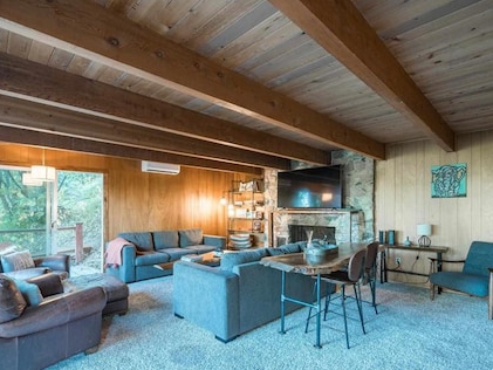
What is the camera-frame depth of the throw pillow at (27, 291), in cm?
225.4
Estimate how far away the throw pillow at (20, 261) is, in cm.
348.2
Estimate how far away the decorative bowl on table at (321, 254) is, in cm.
292.8
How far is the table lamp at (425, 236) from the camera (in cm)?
459.4
